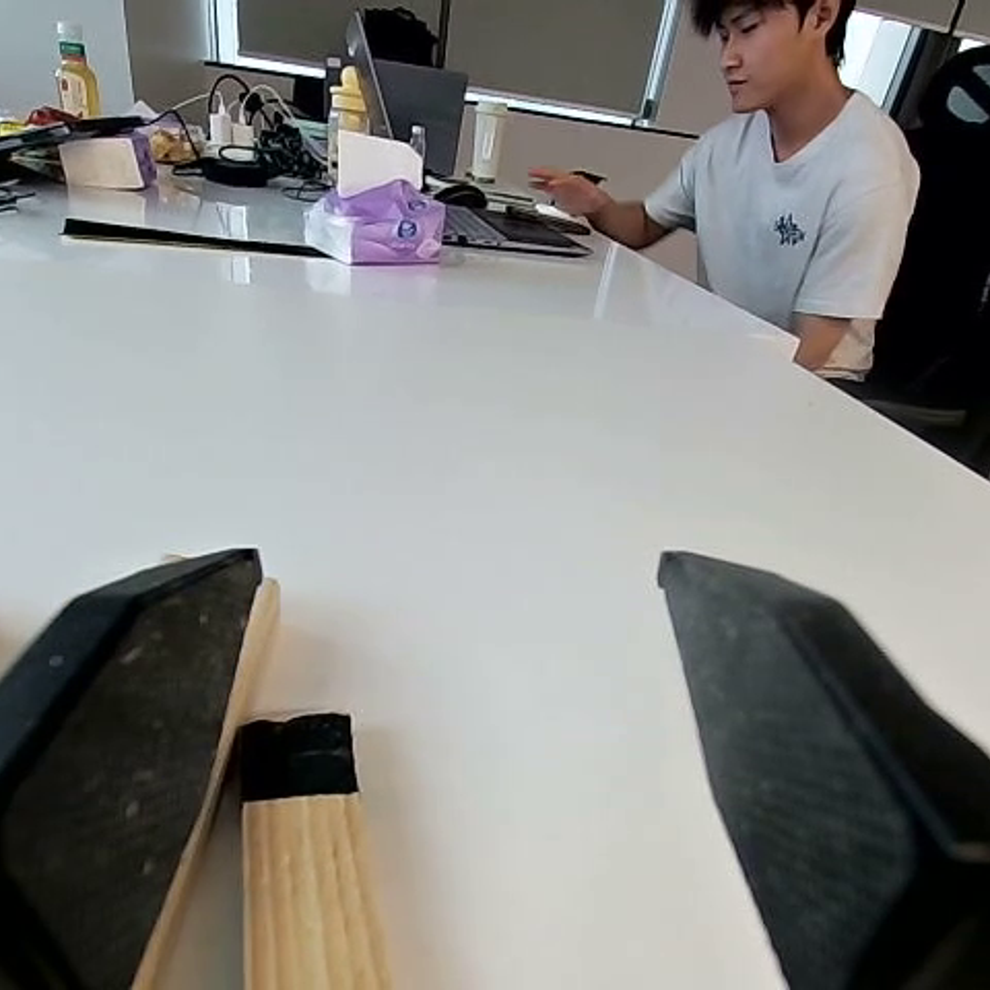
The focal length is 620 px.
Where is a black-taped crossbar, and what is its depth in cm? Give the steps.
Pixel: (304, 877)
Endpoints: (242, 855), (364, 851)
Size in pixels = √((364 - 242)² + (855 - 851)²) = 122 px
True size ≈ 2.2 cm
Depth = focal length · true size / size in pixels = 620 · 2.2 / 122 = 11.2 cm
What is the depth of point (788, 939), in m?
0.066
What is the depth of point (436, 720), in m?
0.166
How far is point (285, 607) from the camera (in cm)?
19.4
